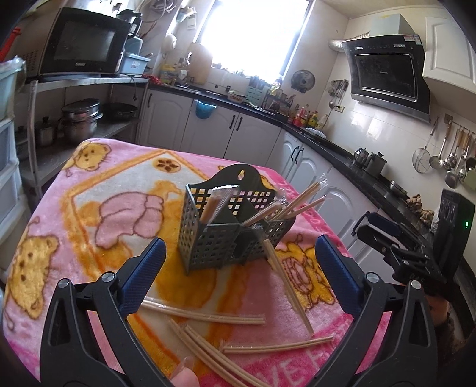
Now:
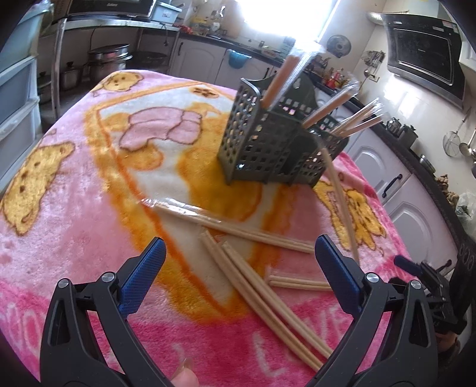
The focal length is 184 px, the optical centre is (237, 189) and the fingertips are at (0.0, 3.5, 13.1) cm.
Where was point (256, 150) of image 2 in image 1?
[205, 250]
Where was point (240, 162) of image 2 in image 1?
[193, 259]
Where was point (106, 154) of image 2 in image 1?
[86, 252]
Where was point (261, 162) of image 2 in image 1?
[211, 256]
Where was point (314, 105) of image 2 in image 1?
[260, 188]
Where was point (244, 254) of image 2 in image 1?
[202, 333]
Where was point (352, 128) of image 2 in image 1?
[300, 207]
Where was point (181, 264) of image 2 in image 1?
[157, 343]
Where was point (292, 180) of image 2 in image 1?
[246, 260]
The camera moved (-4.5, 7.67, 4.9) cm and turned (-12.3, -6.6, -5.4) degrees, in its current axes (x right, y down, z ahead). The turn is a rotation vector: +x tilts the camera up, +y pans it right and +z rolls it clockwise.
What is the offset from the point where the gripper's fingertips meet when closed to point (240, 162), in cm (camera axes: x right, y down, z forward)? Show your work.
Same point in image 1: (193, 259)
Lens distortion: too large to triangulate
Estimated depth ≈ 22.7 cm
Right of the camera = (x - centre x) × depth / focal length = (240 - 237) × 22.7 / 184 = 0.4 cm
Down from the camera = (y - centre y) × depth / focal length = (162 - 189) × 22.7 / 184 = -3.3 cm
Offset = (right, down, depth) - fingertips = (0.4, -3.3, 22.7) - (0.0, 3.5, 13.1) = (0.4, -6.8, 9.6) cm
Between the fingers? no
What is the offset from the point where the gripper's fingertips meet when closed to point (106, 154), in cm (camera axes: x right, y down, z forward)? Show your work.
Same point in image 1: (86, 252)
Lens distortion: too large to triangulate
Estimated depth ≈ 19.8 cm
Right of the camera ≈ -17.7 cm
Down from the camera ≈ -4.7 cm
Offset = (right, down, depth) - fingertips = (-17.7, -4.7, 19.8) - (0.0, 3.5, 13.1) = (-17.7, -8.2, 6.7) cm
Between the fingers? no
